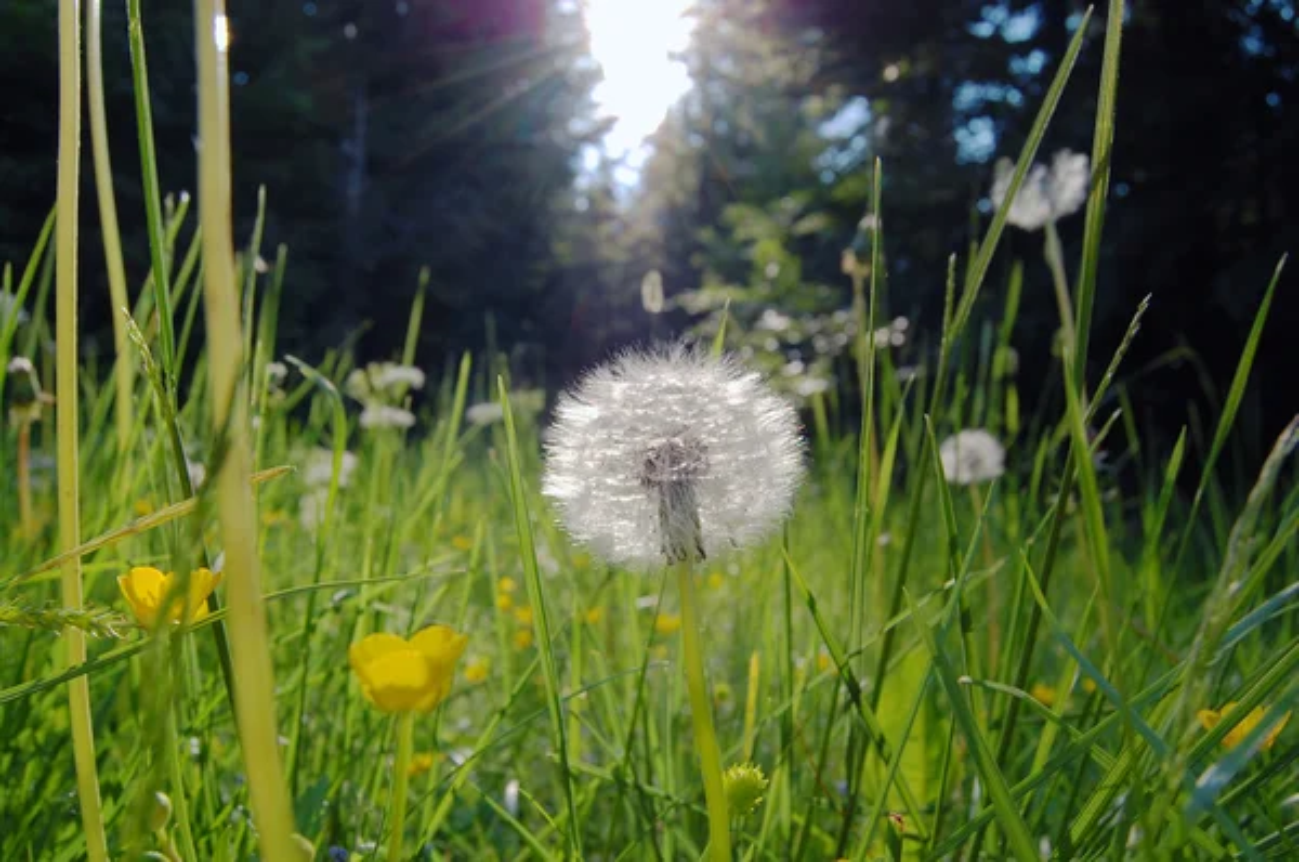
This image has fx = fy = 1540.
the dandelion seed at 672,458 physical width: 4.2 cm.
